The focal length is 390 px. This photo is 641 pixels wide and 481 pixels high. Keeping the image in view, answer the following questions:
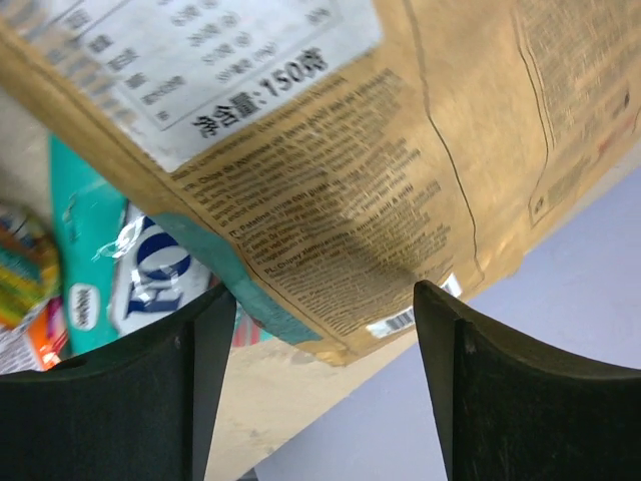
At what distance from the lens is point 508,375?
0.236ft

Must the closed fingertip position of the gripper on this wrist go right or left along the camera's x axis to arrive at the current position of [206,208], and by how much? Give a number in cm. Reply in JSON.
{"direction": "left", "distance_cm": 3.1}

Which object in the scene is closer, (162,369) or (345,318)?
(162,369)

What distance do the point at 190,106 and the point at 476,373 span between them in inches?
3.43

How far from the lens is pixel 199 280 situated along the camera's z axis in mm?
153

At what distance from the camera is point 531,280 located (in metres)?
0.37

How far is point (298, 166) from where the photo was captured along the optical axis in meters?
0.10

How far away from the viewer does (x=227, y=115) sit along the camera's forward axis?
0.09m

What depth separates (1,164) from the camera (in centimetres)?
11.9

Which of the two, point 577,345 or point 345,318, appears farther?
point 577,345

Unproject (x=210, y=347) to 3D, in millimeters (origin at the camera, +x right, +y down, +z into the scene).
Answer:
(-35, 30, 117)

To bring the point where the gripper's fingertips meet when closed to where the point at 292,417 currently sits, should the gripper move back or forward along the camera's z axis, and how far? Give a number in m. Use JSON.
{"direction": "forward", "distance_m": 0.193}

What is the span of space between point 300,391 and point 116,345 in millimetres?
248

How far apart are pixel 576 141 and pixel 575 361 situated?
0.11 metres

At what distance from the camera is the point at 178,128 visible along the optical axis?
0.09 meters

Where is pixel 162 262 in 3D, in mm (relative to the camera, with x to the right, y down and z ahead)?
(-60, 6, 144)

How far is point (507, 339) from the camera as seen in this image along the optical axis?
0.289 ft

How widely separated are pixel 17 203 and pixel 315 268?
0.10 meters

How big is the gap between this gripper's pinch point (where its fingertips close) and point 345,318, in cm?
1.5

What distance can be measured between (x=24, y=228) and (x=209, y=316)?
0.221ft

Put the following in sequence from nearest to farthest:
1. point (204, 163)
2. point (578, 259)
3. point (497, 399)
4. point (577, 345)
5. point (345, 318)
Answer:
point (497, 399)
point (204, 163)
point (345, 318)
point (577, 345)
point (578, 259)

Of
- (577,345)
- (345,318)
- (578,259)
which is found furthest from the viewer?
(578,259)

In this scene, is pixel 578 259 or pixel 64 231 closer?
pixel 64 231

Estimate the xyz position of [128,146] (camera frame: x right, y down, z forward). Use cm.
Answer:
(-4.6, -2.3, 9.0)

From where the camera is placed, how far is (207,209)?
0.347ft

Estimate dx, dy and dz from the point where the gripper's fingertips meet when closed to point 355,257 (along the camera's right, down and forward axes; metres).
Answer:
(0.010, -0.012, -0.019)

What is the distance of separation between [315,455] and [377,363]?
5.63 inches
